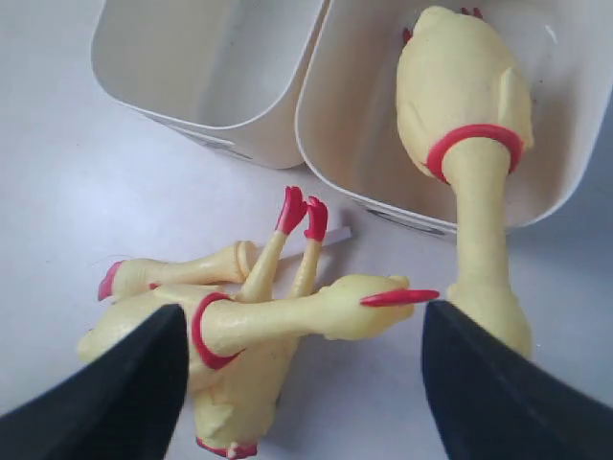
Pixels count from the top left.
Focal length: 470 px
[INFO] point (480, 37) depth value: 0.30 m
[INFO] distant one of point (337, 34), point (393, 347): point (393, 347)
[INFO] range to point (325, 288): 0.28 m
